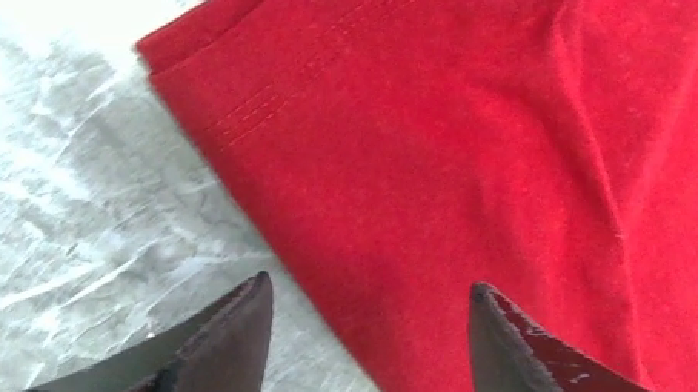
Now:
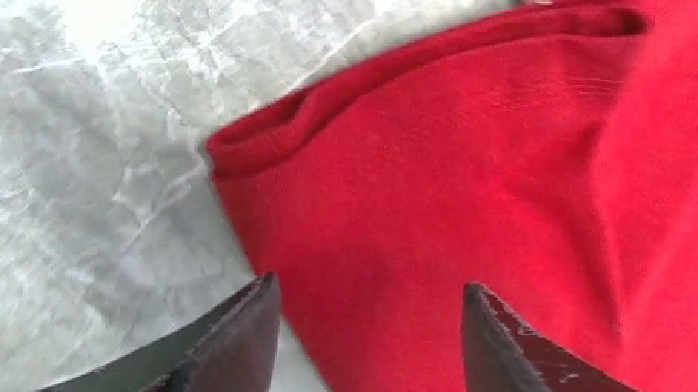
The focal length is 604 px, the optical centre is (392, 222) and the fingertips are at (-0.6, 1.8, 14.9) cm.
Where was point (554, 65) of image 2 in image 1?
out of view
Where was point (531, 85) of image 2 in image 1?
out of view
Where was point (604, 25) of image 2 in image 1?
out of view
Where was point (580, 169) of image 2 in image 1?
[543, 55]
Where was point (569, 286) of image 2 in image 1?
[554, 188]
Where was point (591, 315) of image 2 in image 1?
[582, 220]
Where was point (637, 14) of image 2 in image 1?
out of view
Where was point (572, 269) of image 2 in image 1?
[555, 169]
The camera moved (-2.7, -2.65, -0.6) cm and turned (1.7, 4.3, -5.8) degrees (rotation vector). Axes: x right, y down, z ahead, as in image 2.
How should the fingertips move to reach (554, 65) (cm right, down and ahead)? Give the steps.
Match in image 1: out of view, so can't triangulate
Estimated depth ≈ 16.9 cm
Right of the camera = (x - centre x) * depth / focal length = (554 - 392) * 16.9 / 604 = 4.5 cm
Down from the camera = (y - centre y) * depth / focal length = (65 - 222) * 16.9 / 604 = -4.4 cm
From the fingertips = (right, down, depth) - fingertips = (4.5, -4.4, 16.9) - (-0.6, 1.8, 14.9) = (5.1, -6.2, 2.0) cm
Between the fingers? no
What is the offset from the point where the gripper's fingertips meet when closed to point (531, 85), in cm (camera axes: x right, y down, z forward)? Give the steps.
Match in image 1: out of view, so can't triangulate
Estimated depth ≈ 17.4 cm
Right of the camera = (x - centre x) * depth / focal length = (531 - 392) * 17.4 / 604 = 4.0 cm
Down from the camera = (y - centre y) * depth / focal length = (85 - 222) * 17.4 / 604 = -3.9 cm
From the fingertips = (right, down, depth) - fingertips = (4.0, -3.9, 17.4) - (-0.6, 1.8, 14.9) = (4.6, -5.7, 2.5) cm
Between the fingers? no
